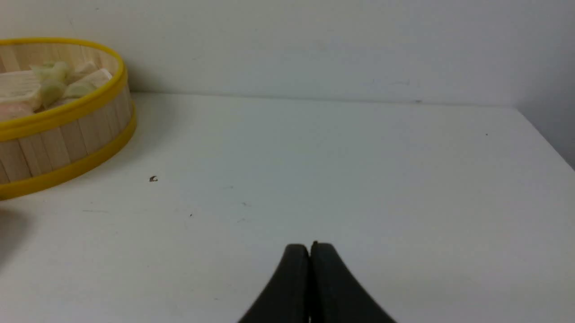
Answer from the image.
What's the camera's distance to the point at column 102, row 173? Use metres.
0.410 metres.
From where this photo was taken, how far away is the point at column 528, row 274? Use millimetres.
319 millimetres.
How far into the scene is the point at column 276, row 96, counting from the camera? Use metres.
0.574 metres.
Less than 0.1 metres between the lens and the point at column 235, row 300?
No.
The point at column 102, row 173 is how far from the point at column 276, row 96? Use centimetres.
25.7 centimetres.
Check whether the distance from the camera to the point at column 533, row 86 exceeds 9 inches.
Yes.
